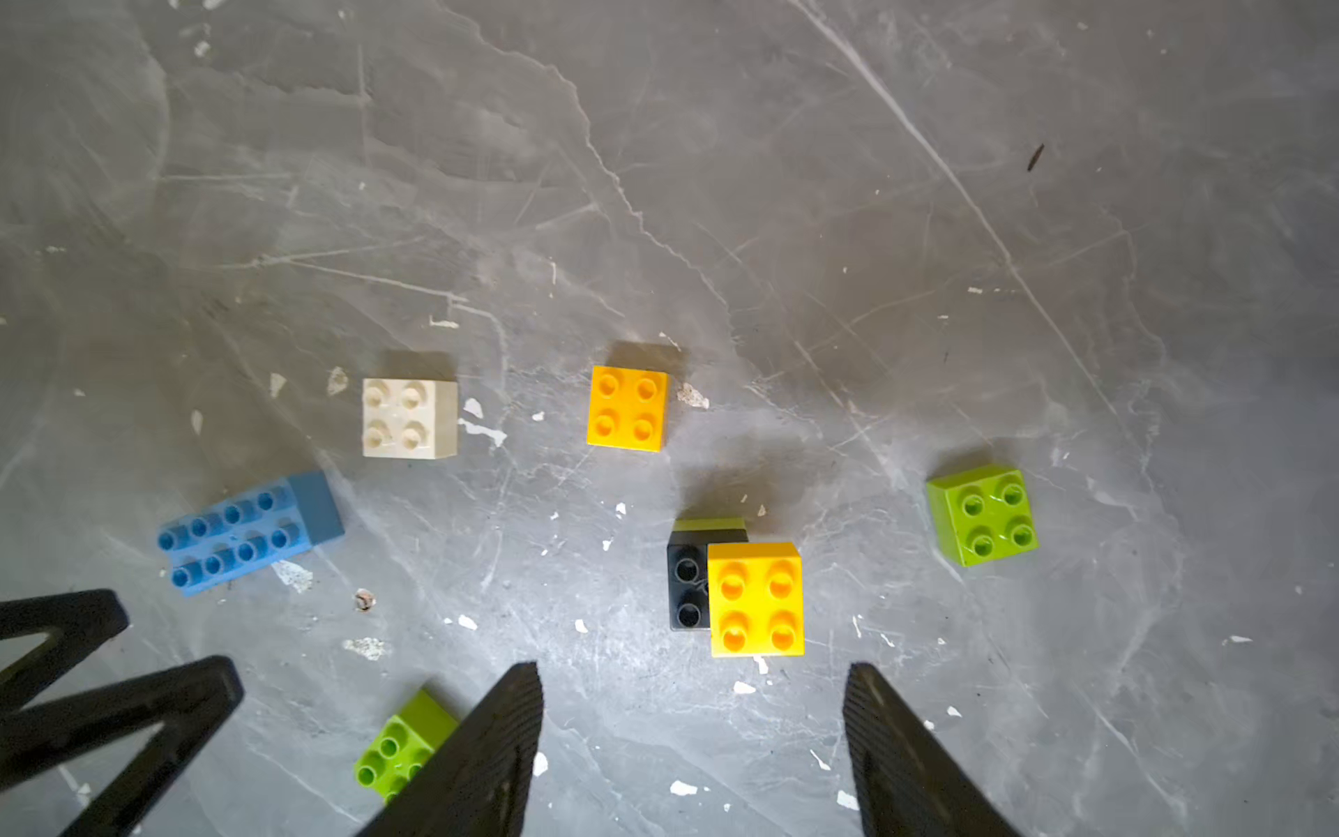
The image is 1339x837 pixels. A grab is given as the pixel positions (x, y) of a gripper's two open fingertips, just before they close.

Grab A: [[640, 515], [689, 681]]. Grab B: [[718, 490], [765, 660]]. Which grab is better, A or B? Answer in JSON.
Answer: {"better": "B", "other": "slips"}

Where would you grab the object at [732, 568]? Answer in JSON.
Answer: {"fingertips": [[688, 578], [808, 573]]}

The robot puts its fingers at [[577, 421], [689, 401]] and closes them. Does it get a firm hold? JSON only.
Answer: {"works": true}

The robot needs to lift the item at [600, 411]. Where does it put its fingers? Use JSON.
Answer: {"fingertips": [[573, 400], [691, 416]]}

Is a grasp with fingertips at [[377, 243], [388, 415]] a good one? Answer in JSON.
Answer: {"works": false, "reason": "finger_hits_object"}

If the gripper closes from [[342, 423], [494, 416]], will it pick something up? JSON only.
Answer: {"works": true}

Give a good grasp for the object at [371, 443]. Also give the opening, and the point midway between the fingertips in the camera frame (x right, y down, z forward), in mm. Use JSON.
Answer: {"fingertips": [[360, 371], [478, 463]], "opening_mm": 67, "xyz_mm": [-122, -1, 215]}

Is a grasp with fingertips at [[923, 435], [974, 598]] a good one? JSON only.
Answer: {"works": true}

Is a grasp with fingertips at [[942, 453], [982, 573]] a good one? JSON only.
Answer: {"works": true}

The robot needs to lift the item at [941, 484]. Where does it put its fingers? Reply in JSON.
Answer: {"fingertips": [[910, 527], [1034, 494]]}

